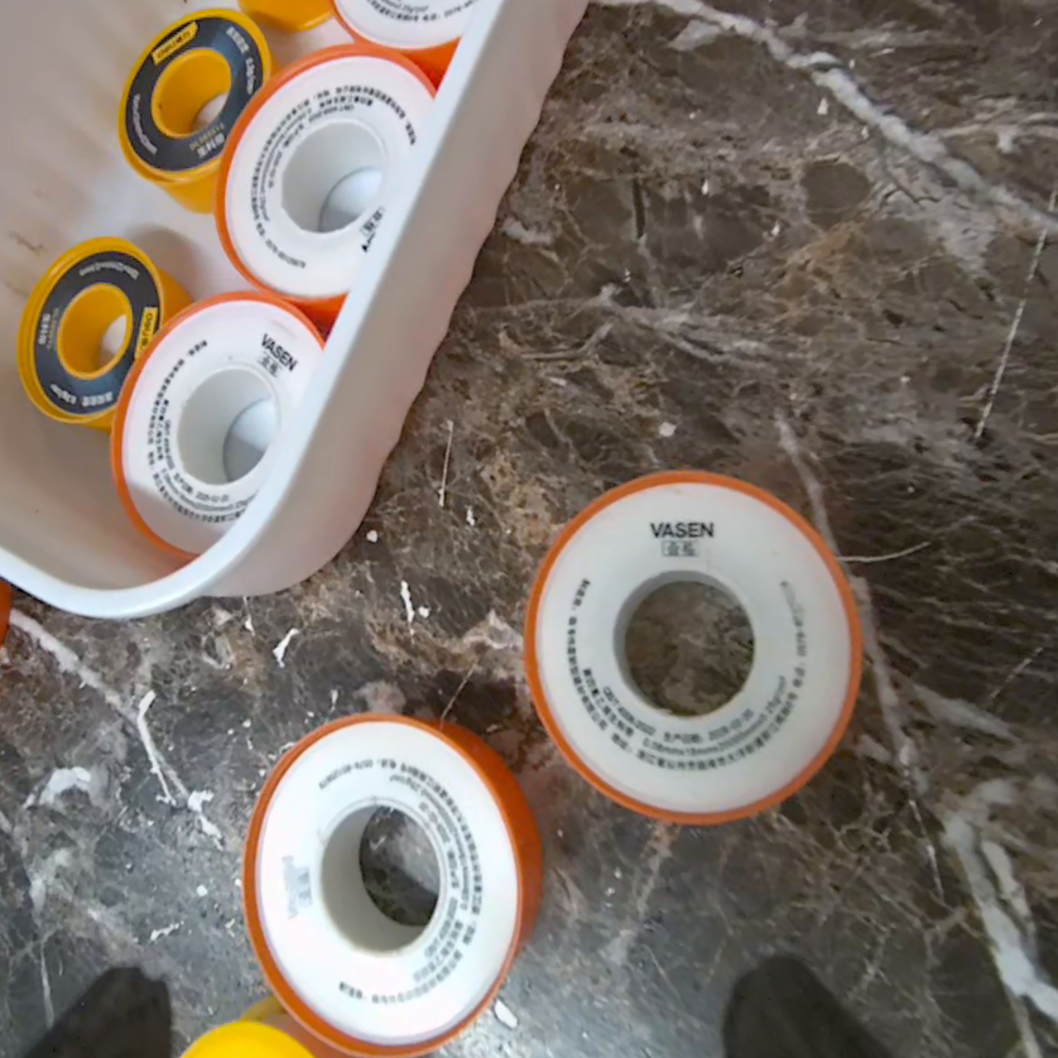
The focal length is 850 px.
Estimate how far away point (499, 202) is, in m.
0.238
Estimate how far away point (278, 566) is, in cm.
21.0
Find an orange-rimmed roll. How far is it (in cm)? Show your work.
Location: (389, 986)
Edge pixels: (245, 862), (534, 915)
Size in pixels = sqrt((534 - 245)^2 + (915 - 862)^2) = 294 px
Actual size: about 7.3 cm
Distance = focal length * actual size / size in pixels = 850 * 7.3 / 294 = 21.1 cm
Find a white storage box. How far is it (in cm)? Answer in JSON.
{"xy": [1, 176], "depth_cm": 26.3}
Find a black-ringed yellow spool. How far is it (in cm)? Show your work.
Location: (195, 81)
Edge pixels: (154, 180), (228, 11)
Size in pixels = sqrt((228 - 154)^2 + (180 - 11)^2) = 184 px
Actual size: about 5.5 cm
Distance = focal length * actual size / size in pixels = 850 * 5.5 / 184 = 25.4 cm
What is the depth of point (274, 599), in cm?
24.9
